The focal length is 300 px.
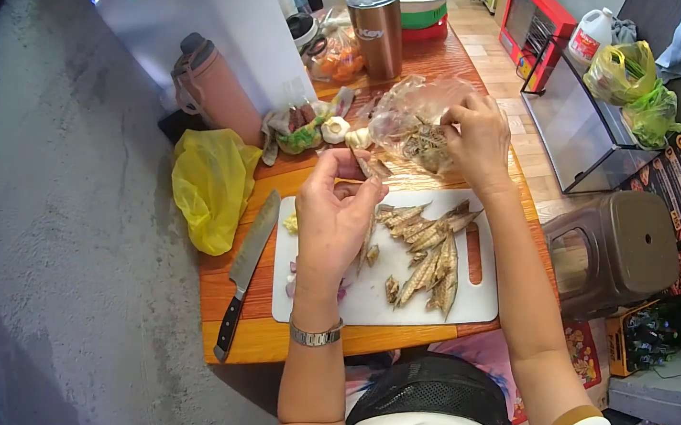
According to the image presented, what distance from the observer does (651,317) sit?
591 millimetres

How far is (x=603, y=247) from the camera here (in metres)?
0.535

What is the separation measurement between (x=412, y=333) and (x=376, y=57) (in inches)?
18.55

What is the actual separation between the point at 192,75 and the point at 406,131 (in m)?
0.344

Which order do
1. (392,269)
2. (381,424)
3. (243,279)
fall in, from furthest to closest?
(243,279) > (392,269) > (381,424)

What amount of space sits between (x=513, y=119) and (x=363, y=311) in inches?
51.12

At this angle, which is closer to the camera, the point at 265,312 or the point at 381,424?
the point at 381,424

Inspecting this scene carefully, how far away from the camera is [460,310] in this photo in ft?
1.162

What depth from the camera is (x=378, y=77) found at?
20.89 inches

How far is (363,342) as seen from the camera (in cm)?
38.6

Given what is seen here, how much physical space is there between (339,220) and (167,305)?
12.75 inches

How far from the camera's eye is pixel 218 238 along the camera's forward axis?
1.465 feet

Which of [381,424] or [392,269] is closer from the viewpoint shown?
[381,424]

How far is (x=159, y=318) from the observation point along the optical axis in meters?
0.356

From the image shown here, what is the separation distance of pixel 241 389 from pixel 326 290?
0.486 metres

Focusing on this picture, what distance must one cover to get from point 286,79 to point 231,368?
574 millimetres

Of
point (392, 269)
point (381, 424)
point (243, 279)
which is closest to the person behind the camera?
point (381, 424)

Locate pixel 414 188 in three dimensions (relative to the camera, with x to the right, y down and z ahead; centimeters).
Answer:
(11.3, -3.8, 44.3)

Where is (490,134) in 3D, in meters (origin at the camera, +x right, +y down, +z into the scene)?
(0.177, -0.098, 0.314)

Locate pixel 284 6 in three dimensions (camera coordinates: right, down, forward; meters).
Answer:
(-0.144, -0.453, 0.527)

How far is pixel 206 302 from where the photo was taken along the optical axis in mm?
447

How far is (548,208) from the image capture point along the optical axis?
102.6 cm
